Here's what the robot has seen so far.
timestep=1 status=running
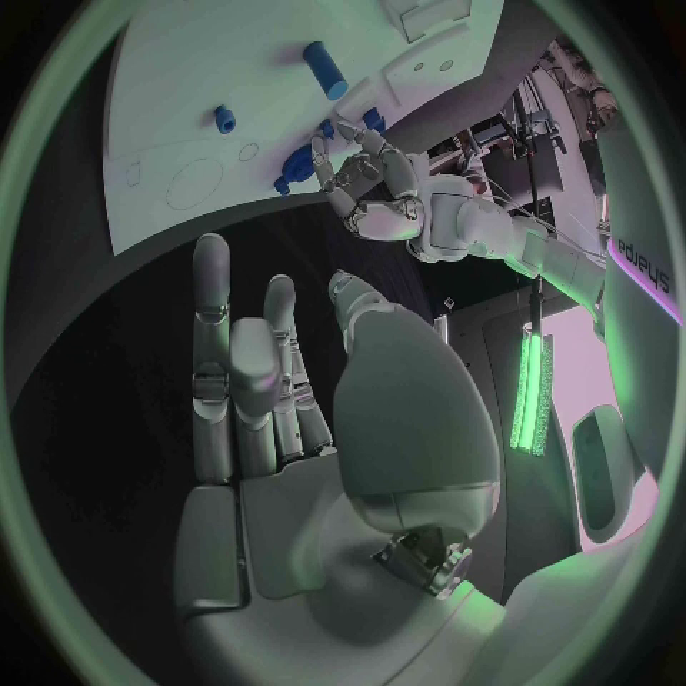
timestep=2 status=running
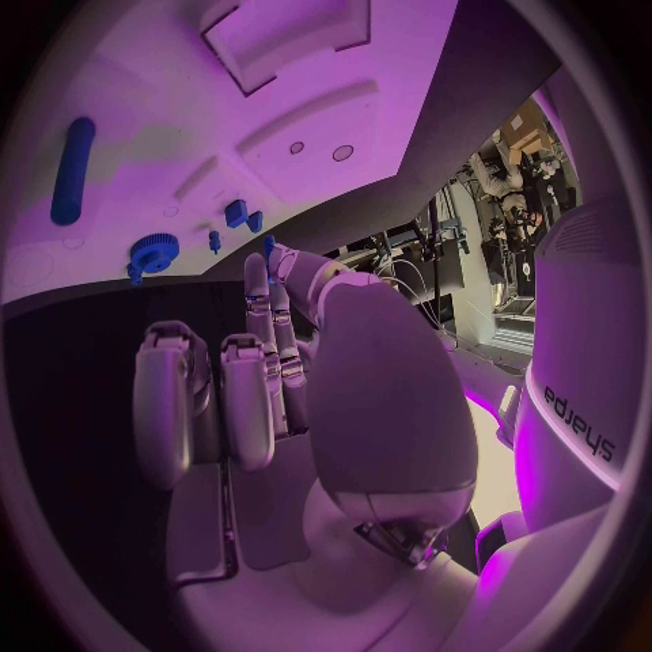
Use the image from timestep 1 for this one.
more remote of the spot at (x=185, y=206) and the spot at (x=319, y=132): The spot at (x=319, y=132)
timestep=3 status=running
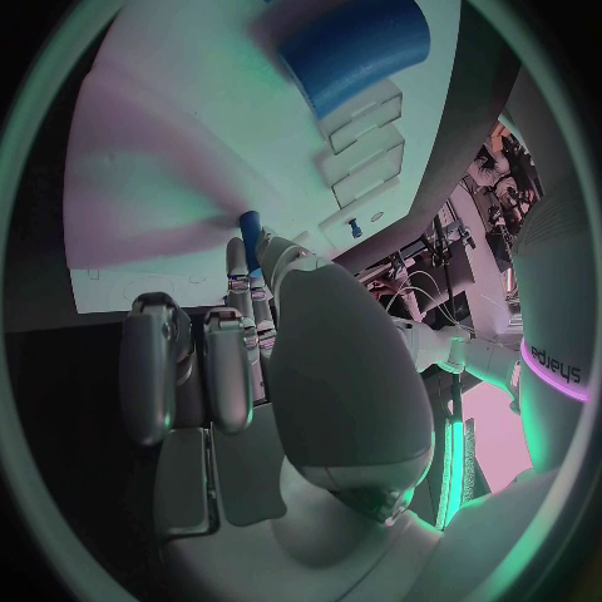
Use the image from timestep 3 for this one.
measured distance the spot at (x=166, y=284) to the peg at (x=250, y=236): 12.8 cm
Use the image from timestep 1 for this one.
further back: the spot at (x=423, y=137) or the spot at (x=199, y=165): The spot at (x=423, y=137)
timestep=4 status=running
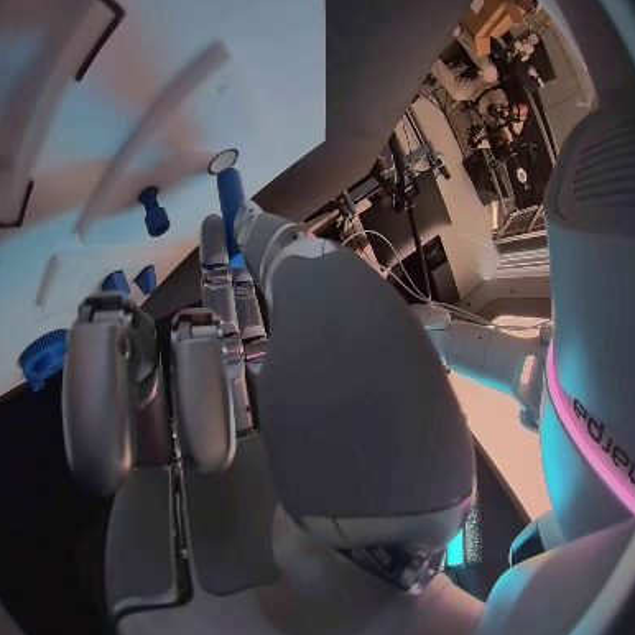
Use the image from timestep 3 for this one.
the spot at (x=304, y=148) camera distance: 10.0 cm
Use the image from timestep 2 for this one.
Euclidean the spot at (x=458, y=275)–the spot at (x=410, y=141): 143.1 cm
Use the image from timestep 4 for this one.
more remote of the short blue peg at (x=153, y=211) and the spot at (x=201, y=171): The spot at (x=201, y=171)
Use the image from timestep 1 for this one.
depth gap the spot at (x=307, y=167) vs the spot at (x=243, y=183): 3.4 cm
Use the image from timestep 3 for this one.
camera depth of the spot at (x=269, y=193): 12.7 cm
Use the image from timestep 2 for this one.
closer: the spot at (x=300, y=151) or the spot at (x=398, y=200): The spot at (x=300, y=151)
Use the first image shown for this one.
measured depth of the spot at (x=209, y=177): 14.8 cm
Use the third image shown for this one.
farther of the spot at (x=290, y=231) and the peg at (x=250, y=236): The spot at (x=290, y=231)
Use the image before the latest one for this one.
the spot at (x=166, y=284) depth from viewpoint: 16.6 cm
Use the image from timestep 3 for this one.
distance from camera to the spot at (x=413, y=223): 38.2 cm
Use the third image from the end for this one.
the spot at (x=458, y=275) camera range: 119.2 cm
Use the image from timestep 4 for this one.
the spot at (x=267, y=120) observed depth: 11.8 cm
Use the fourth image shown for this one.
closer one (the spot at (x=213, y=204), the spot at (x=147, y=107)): The spot at (x=147, y=107)
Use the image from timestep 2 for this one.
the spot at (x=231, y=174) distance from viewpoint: 12.6 cm
